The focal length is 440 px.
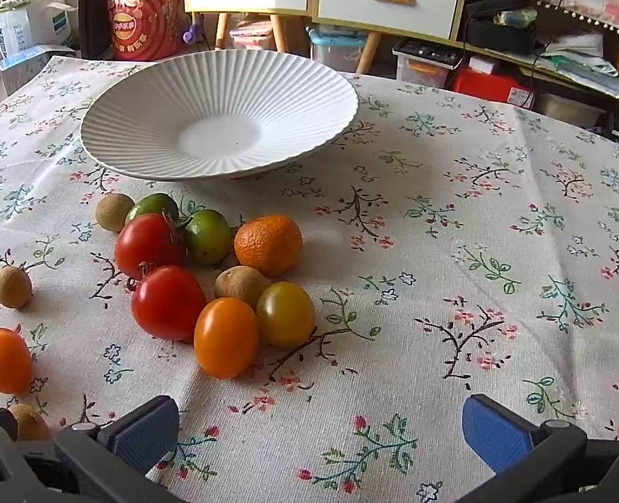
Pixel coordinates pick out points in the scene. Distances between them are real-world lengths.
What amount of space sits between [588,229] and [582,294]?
0.262 feet

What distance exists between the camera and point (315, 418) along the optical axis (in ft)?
0.608

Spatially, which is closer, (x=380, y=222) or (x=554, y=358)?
(x=554, y=358)

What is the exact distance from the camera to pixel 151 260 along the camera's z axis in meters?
0.229

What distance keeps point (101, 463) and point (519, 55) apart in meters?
1.254

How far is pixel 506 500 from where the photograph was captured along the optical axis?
56mm

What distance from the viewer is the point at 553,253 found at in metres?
0.263

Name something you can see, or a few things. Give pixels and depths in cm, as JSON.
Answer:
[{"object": "orange tomato", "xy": [5, 359], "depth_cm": 17.6}, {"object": "white ribbed plate", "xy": [136, 133], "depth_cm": 31.9}]

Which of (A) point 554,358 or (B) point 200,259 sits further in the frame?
(B) point 200,259

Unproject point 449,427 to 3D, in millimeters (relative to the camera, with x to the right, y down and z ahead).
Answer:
(65, 81, 184)

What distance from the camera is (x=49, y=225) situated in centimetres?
27.8

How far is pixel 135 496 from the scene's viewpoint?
0.058 metres

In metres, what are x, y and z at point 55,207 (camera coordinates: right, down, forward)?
(-0.191, -0.037, 0.290)

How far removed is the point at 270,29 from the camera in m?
1.200

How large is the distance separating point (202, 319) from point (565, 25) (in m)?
1.262

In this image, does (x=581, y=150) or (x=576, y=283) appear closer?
(x=576, y=283)

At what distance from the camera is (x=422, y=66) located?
1.146 m

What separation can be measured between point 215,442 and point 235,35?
1.321m
